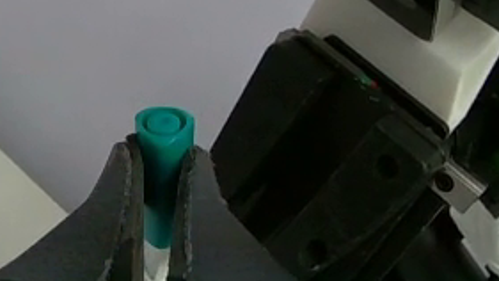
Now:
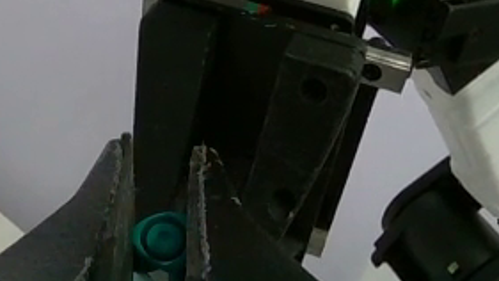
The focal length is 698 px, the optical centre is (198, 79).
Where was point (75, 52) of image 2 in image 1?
[92, 16]
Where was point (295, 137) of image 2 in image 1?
moved
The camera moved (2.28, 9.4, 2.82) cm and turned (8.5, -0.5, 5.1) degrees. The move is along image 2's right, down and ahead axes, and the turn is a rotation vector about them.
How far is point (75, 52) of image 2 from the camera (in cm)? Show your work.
Same point in image 1: (92, 16)
Lens distortion: small
Corrected for the turn = (92, 16) rotated by (-8.5, 0.5, -5.1) degrees = (98, 129)
Parallax in y = 129 - 52 = 77 px
Pixels from centre = 129 - 79 = 50 px
Depth = (focal length * move down - pixels from centre * move ahead) / parallax = (698 * 9.4 - 50 * 2.82) / 77 = (6561.2 - 141) / 77 = 6420.2 / 77 = 83.4 cm
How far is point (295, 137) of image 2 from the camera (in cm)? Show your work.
Same point in image 1: it moved, so can't triangulate
Depth ≈ 18.9 cm
